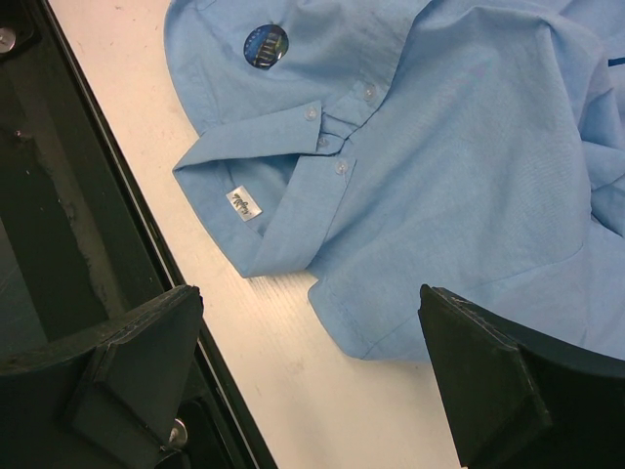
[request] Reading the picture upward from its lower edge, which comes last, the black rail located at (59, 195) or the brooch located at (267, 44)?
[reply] the brooch
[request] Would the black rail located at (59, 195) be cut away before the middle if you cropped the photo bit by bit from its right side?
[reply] no
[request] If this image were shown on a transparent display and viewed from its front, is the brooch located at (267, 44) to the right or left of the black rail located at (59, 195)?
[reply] right
